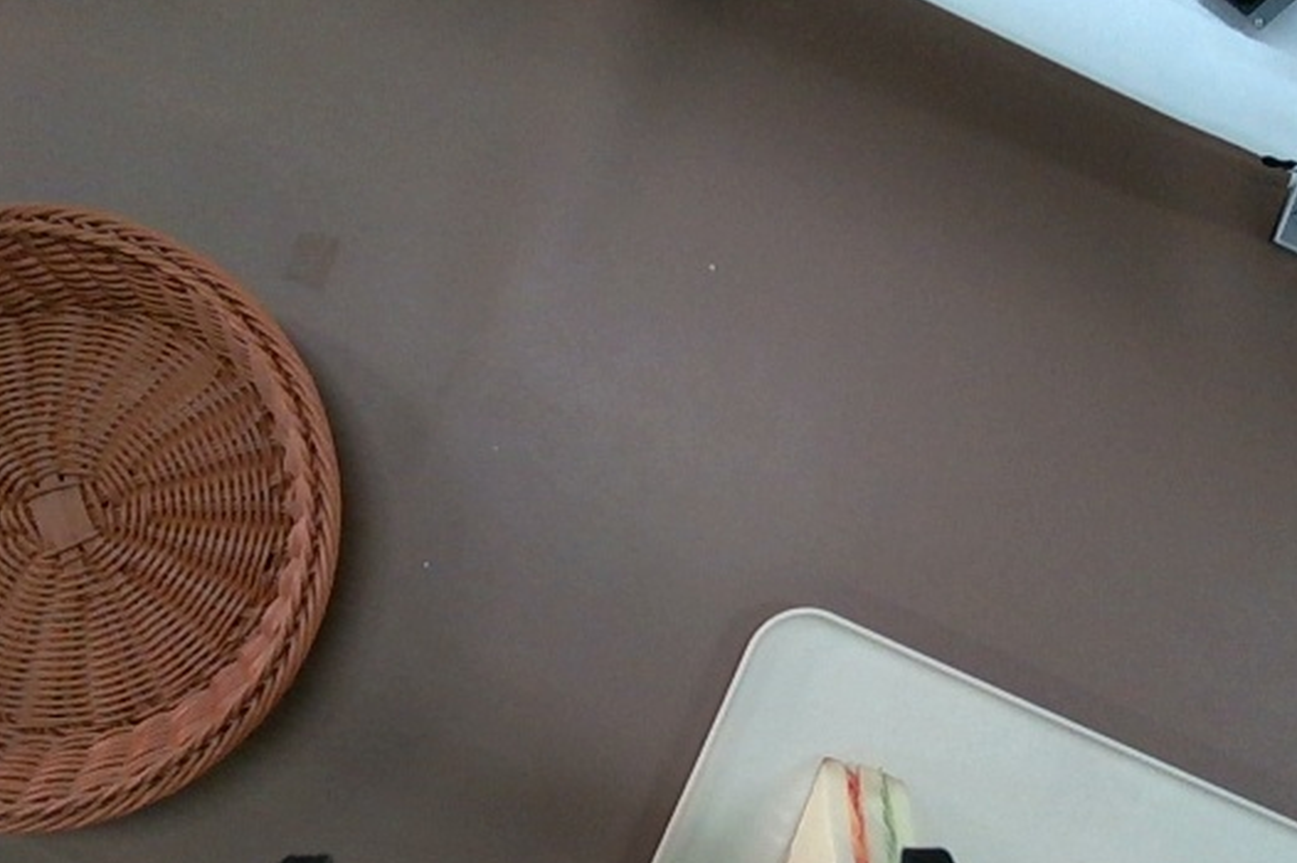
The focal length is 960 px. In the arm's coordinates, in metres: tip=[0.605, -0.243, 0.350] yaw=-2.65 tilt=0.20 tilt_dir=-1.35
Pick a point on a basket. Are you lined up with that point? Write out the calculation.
Basket: at (114, 486)
Spot straight below the gripper: (622, 634)
Gap right in the image ≈ -0.260 m
Gap up in the image ≈ 0.082 m
Image right, in the arm's axes = (cos(yaw), sin(yaw)) = (cos(-2.65), sin(-2.65)) = (-0.882, -0.472)
Image up, in the arm's axes = (-sin(yaw), cos(yaw)) = (0.472, -0.882)
Move = gap right · image right + gap up · image up = -0.260 · (-0.882, -0.472) + 0.082 · (0.472, -0.882) = (0.268, 0.050) m
New position = tip + move = (0.605, -0.243) + (0.268, 0.050) = (0.873, -0.193) m
Distance to move = √(0.268² + 0.050²) = 0.273 m
Lined up (within 0.02 m)? 0.273 ≥ 0.02, so no
